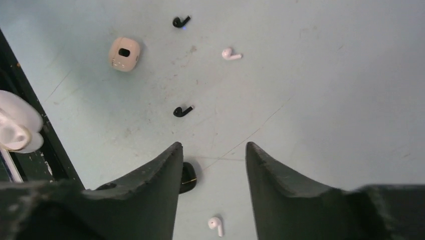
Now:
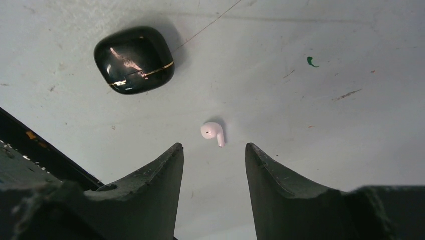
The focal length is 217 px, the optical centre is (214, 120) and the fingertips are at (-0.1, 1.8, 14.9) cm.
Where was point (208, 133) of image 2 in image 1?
[212, 223]
